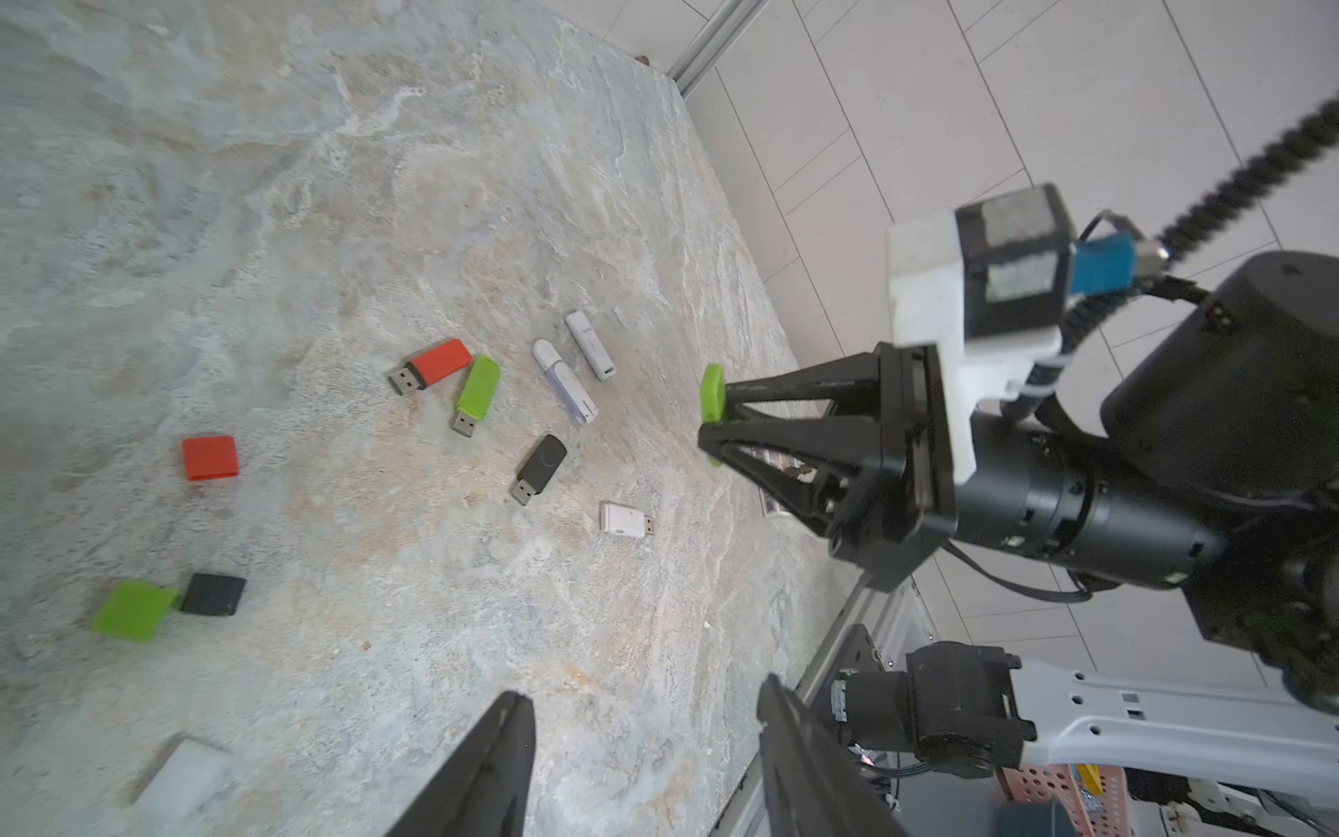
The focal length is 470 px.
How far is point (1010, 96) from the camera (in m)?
0.513
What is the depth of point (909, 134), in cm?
57.2
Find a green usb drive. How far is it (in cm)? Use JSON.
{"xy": [476, 399], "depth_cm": 29.1}
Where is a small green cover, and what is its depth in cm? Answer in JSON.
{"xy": [137, 605], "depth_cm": 16.8}
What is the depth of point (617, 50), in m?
0.583
